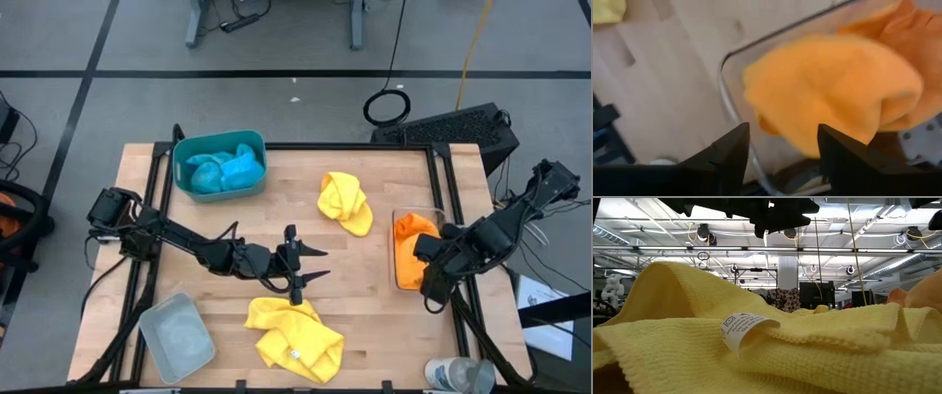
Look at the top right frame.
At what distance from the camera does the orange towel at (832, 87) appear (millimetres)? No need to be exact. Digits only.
149
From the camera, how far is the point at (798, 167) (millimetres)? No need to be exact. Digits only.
264
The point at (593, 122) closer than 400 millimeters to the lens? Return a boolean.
True
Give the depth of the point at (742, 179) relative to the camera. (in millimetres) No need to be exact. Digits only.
87
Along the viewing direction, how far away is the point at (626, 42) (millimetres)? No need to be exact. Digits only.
259
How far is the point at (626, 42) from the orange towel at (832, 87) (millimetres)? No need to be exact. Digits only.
297
